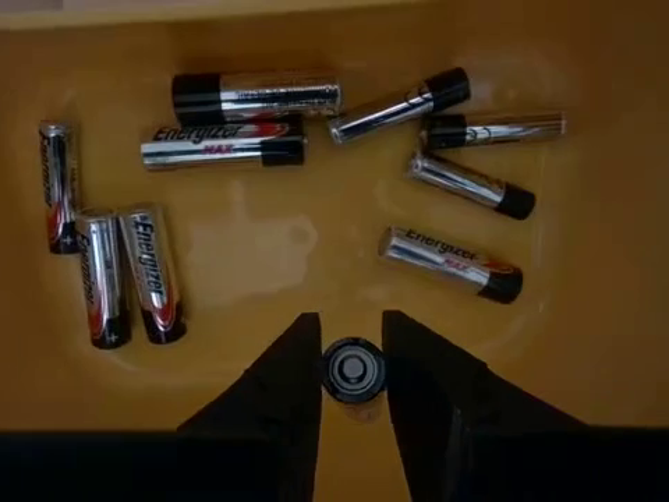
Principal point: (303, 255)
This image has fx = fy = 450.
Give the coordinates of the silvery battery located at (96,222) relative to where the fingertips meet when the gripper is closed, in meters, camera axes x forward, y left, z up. [0.036, 0.077, 0.030]
